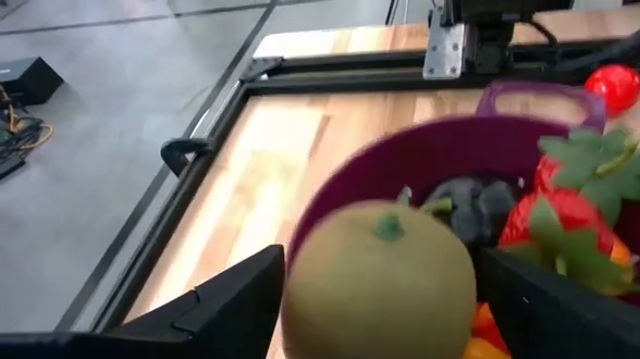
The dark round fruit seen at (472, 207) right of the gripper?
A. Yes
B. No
A
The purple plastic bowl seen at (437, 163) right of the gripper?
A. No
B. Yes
B
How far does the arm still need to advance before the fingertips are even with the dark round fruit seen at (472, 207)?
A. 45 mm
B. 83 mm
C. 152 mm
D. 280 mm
A
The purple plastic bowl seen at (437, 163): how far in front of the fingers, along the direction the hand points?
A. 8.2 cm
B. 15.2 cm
A
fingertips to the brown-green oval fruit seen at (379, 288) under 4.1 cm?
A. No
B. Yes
B
